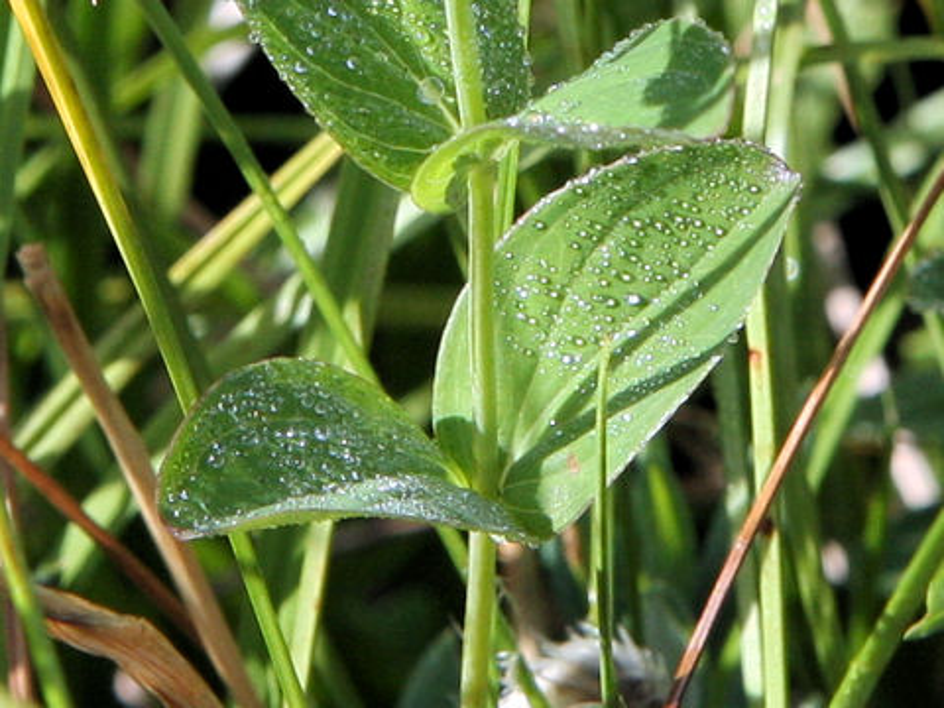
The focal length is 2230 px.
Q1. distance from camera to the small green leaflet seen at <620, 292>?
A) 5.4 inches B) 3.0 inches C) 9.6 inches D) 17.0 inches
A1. A

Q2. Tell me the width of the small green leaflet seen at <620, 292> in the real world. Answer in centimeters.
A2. 1.5 centimeters.

